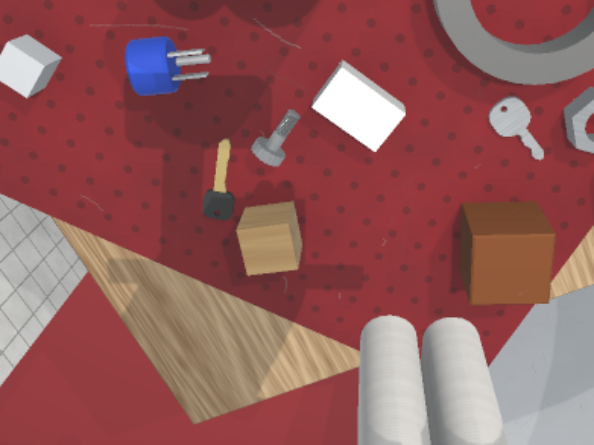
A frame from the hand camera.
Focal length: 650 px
Operator: how about the charger seen at [160, 66], is it farther than 24 cm from the camera
Robot: Yes.
Operator: In terms of distance to the camera, which is greater: the spot at pixel [529, 375] or the block seen at [359, 107]?
Robot: The spot at pixel [529, 375].
Operator: How distant is the block seen at [359, 107] from the charger seen at [160, 66] in centimetres?
Robot: 10.7 cm.
